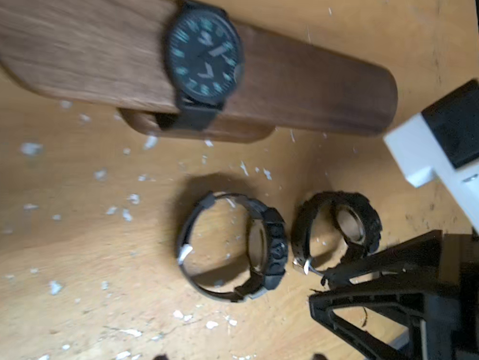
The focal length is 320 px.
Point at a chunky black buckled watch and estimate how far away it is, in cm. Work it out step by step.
Pixel: (267, 245)
Edge pixels: (178, 236), (287, 258)
Size in the image = √((287 - 178)² + (258 - 236)²) = 111 px
Real size ≈ 7.8 cm
Depth = focal length · real size / size in the image = 320 · 7.8 / 111 = 22.5 cm
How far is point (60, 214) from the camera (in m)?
0.198
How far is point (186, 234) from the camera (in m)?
0.225
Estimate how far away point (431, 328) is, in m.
0.153
